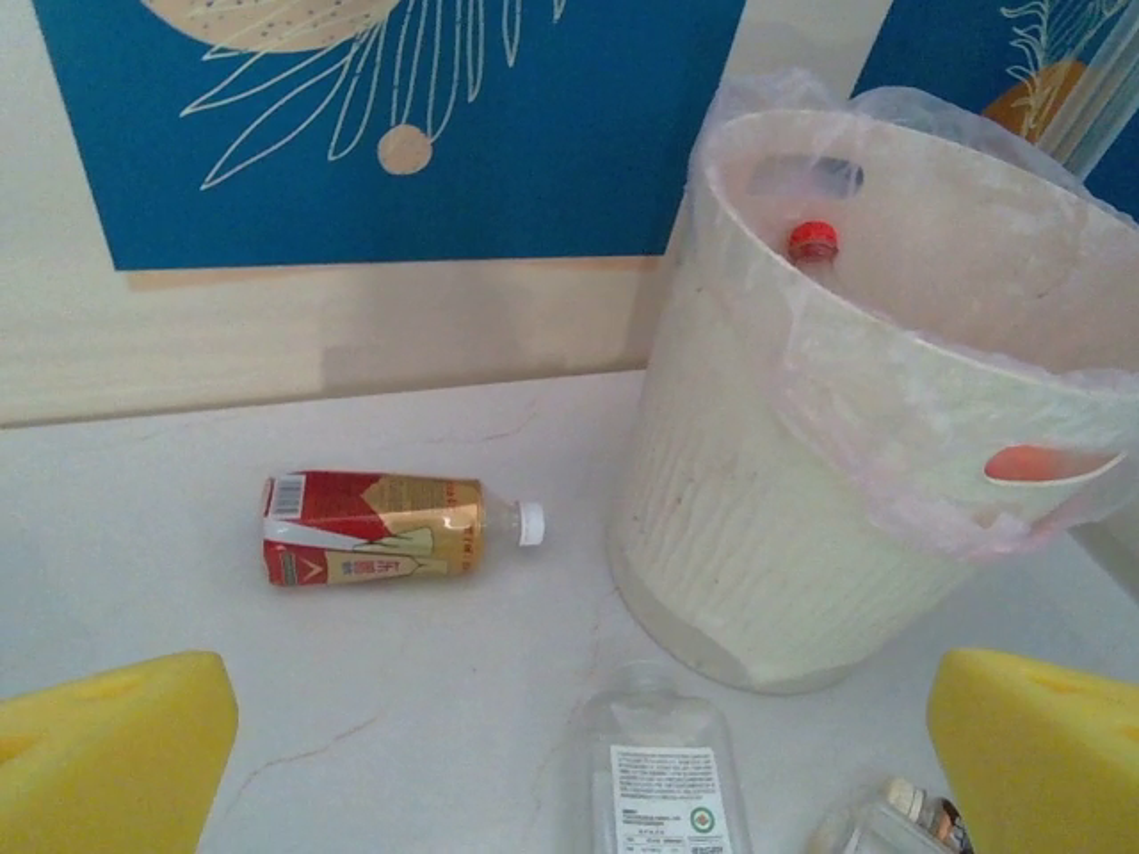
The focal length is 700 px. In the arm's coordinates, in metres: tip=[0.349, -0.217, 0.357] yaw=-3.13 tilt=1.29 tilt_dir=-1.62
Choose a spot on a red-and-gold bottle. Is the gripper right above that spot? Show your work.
Red-and-gold bottle: at (376, 527)
Spot straight below the gripper: below the image
Offset right in the image ~ -0.072 m
Offset up in the image ~ 0.238 m
Image right, in the arm's axes = (cos(yaw), sin(yaw)) = (cos(-3.13), sin(-3.13)) = (-1.000, -0.012)
Image up, in the arm's axes = (-sin(yaw), cos(yaw)) = (0.012, -1.000)
Move = offset right * image right + offset up * image up = -0.072 * (-1.000, -0.012) + 0.238 * (0.012, -1.000) = (0.075, -0.237) m
Goal = tip + move = (0.349, -0.217) + (0.075, -0.237) = (0.424, -0.454) m
Distance to move = sqrt(0.075**2 + (-0.237)**2) = 0.249 m
Lined up (within 0.02 m)? 0.249 >= 0.02, so no
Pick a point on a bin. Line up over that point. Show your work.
Bin: at (783, 516)
Spot straight below the gripper: below the image
Offset right in the image ~ 0.137 m
Offset up in the image ~ 0.183 m
Image right, in the arm's axes = (cos(yaw), sin(yaw)) = (cos(-3.13), sin(-3.13)) = (-1.000, -0.012)
Image up, in the arm's axes = (-sin(yaw), cos(yaw)) = (0.012, -1.000)
Move = offset right * image right + offset up * image up = 0.137 * (-1.000, -0.012) + 0.183 * (0.012, -1.000) = (-0.135, -0.185) m
Goal = tip + move = (0.349, -0.217) + (-0.135, -0.185) = (0.214, -0.402) m
Distance to move = sqrt((-0.135)**2 + (-0.185)**2) = 0.229 m
Lined up before the move (within 0.02 m)? 0.229 >= 0.02, so no
